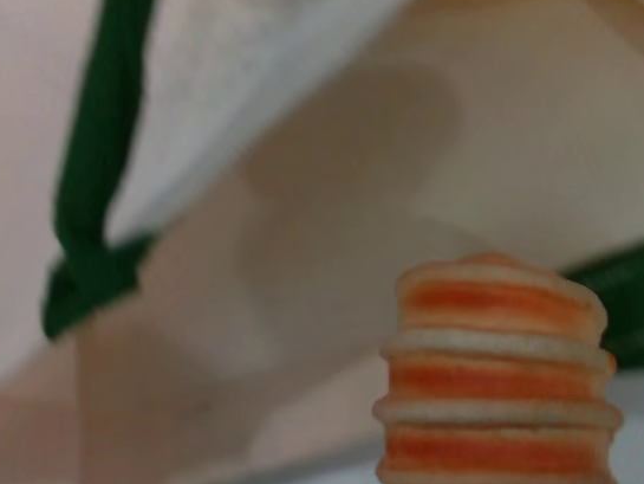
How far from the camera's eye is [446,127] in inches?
11.14

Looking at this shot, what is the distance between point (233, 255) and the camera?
272mm

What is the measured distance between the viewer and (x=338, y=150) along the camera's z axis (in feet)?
0.929

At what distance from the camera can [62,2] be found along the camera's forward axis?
1.090 ft

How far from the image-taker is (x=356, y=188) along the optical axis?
0.278 metres

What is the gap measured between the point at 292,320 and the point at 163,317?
47 millimetres

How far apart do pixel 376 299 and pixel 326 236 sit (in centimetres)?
3.2

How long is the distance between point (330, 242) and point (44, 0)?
0.181 metres

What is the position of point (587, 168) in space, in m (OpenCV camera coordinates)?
(0.101, -0.028, 0.271)

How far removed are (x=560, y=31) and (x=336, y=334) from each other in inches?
6.12

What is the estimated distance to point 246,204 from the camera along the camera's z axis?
0.278m

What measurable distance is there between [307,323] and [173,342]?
0.049 m

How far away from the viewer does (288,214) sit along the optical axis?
277mm

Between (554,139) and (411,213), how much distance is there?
0.063 metres

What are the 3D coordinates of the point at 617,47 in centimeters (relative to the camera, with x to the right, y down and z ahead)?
(11.9, -7.8, 28.8)

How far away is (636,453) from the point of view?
23.5cm

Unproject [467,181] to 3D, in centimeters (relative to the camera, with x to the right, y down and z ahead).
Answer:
(5.6, -2.3, 27.5)

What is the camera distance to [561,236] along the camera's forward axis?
0.262 meters
